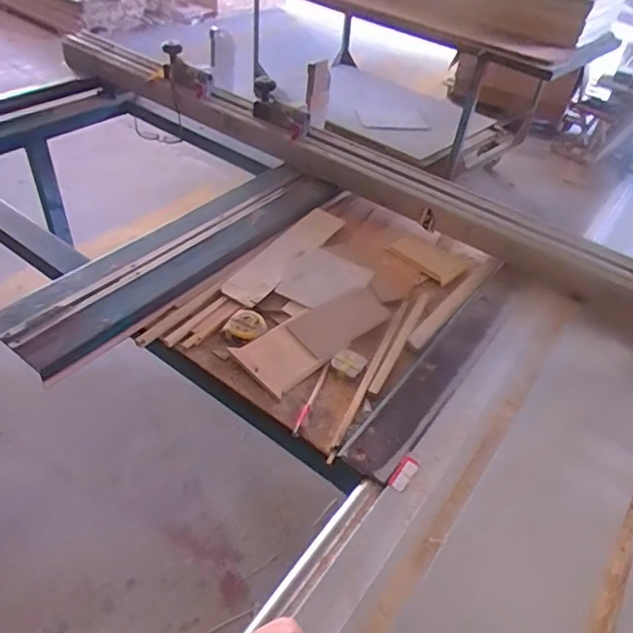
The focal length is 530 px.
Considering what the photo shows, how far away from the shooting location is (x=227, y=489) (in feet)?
5.113

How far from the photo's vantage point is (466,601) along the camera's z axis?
1.703ft

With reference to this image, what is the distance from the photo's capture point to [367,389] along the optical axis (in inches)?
28.40

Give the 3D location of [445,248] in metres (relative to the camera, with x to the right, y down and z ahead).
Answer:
(0.240, -0.127, 0.995)

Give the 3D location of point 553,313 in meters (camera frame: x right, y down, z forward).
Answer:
(0.384, -0.005, 0.866)

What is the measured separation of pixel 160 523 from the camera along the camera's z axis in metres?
1.542

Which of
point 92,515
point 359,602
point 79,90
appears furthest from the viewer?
point 79,90

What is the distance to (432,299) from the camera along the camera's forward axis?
87.5cm

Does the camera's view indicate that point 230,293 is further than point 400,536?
Yes

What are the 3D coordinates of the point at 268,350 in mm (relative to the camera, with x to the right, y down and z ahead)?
(-71, 50, 785)

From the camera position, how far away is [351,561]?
538 millimetres

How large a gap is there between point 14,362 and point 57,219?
489 mm

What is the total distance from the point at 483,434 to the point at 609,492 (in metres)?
0.148

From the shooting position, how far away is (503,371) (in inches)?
29.22

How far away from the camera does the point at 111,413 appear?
1.622 meters

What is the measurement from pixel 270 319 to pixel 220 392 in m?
0.145

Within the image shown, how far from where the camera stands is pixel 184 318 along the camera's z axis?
31.96 inches

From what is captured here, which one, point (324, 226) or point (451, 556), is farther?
point (324, 226)

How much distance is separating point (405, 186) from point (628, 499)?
0.761 metres

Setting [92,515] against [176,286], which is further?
[92,515]

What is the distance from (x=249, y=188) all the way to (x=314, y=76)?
0.797 ft

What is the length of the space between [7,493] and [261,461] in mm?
770

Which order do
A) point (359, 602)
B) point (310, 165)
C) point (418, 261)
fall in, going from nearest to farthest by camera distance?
point (359, 602) → point (418, 261) → point (310, 165)
